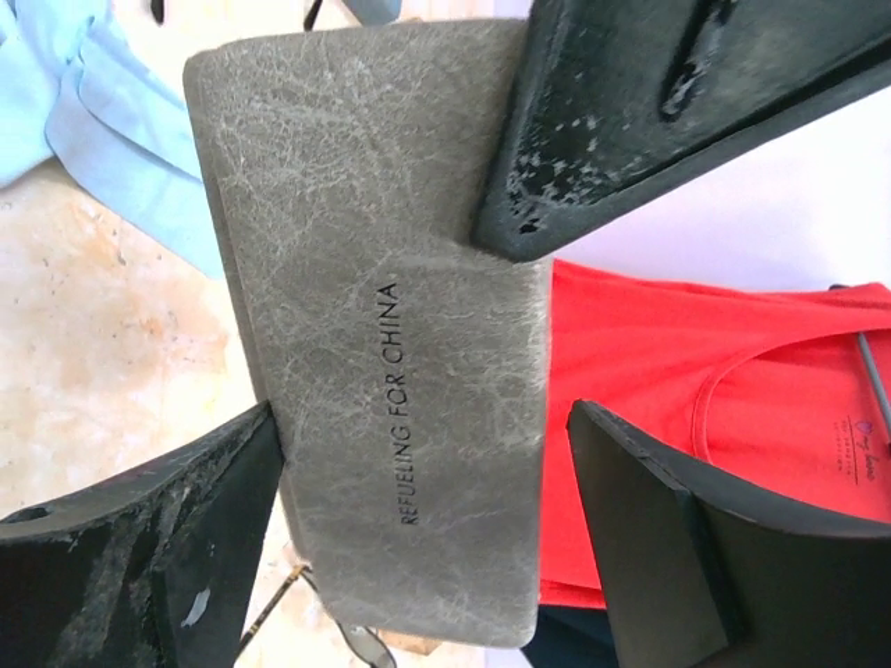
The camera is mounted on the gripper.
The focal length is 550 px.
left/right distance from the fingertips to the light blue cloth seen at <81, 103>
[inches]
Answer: 7.2 in left
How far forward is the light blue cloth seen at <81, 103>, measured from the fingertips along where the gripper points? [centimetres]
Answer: Roughly 19.0 cm
